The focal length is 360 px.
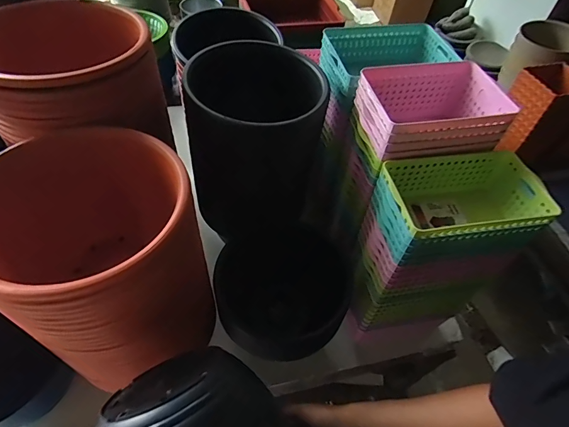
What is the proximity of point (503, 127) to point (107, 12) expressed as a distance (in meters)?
0.758

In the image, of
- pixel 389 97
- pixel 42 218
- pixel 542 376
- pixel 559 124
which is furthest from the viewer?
pixel 542 376

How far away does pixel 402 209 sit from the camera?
606 mm

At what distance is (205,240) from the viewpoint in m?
1.120

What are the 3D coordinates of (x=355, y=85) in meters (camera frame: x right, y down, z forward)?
(0.152, -0.272, 0.757)

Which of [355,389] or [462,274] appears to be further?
[355,389]

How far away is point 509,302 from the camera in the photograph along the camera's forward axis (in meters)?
1.472

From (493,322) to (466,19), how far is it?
1.476m

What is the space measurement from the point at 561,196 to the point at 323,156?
3.262 feet

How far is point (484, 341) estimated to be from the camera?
4.842 feet

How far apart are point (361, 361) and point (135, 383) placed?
653 mm

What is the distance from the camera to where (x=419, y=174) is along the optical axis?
27.78 inches

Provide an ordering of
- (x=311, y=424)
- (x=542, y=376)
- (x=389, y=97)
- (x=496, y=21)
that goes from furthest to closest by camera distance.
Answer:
1. (x=496, y=21)
2. (x=542, y=376)
3. (x=389, y=97)
4. (x=311, y=424)

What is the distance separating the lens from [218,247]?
112.8 cm

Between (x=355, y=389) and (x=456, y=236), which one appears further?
(x=355, y=389)

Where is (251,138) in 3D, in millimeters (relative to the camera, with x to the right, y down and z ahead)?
(-84, -192, 910)

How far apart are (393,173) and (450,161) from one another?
116 mm

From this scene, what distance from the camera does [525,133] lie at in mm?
1278

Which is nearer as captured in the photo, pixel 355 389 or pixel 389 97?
pixel 389 97

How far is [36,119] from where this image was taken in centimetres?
57.5

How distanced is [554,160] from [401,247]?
1.014 m

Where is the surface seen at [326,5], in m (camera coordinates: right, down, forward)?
(0.174, -0.864, 1.485)

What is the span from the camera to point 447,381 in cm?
138.2
